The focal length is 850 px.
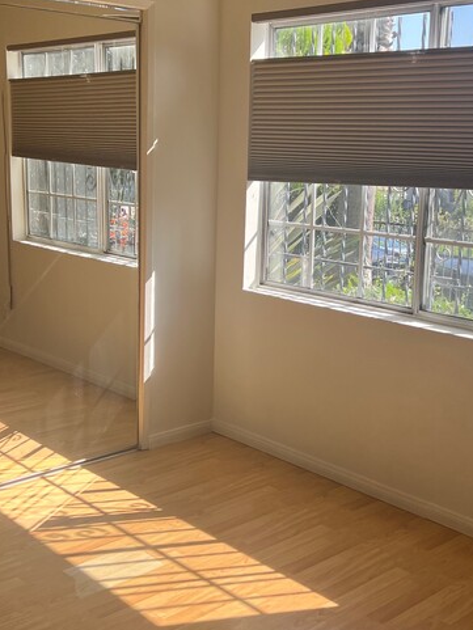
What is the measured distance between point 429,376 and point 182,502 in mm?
1191

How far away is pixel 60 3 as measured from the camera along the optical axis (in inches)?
142

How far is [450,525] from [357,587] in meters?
0.67

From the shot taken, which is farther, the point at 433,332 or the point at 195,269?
the point at 195,269

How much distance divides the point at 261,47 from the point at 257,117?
1.14 ft

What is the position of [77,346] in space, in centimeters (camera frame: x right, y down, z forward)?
(-74, 15, 399)

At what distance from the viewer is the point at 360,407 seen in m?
3.87

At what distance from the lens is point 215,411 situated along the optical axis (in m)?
4.63

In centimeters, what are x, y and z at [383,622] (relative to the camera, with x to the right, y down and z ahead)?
(49, 103, 289)

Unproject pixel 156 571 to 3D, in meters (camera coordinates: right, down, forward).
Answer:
(-0.29, 0.95, 3.19)

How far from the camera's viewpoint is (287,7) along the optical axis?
3.91 meters

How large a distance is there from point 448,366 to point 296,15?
68.6 inches

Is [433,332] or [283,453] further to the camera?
[283,453]

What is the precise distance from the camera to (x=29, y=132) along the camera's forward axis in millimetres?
3587

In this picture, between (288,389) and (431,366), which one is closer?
(431,366)

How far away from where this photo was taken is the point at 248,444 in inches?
175

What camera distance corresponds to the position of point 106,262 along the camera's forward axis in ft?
13.2

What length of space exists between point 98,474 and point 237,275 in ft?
3.94

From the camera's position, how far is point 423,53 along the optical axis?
3.37m

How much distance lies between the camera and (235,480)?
13.1ft

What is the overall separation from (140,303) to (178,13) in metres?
1.41
